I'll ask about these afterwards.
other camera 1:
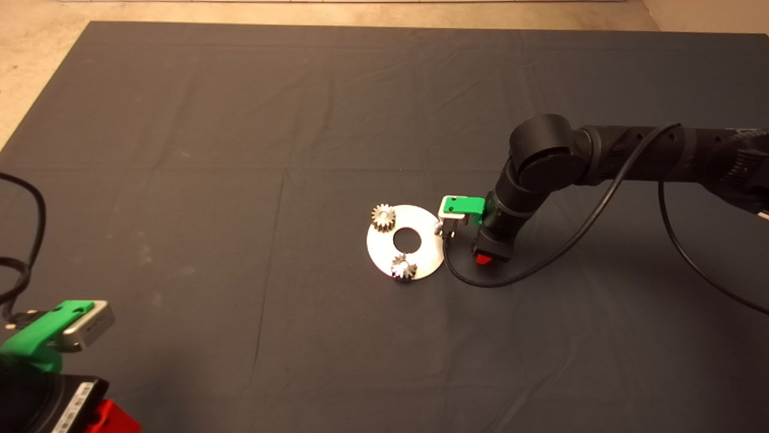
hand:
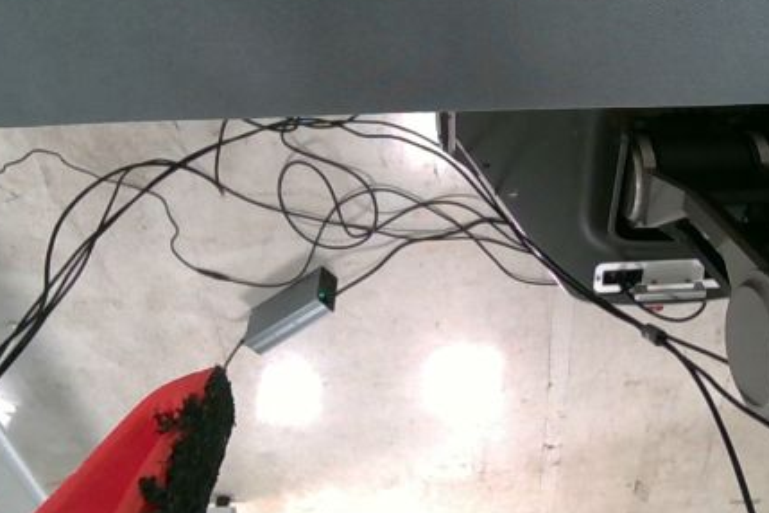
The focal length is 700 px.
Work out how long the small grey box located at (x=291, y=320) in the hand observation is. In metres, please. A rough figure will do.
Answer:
0.2 m
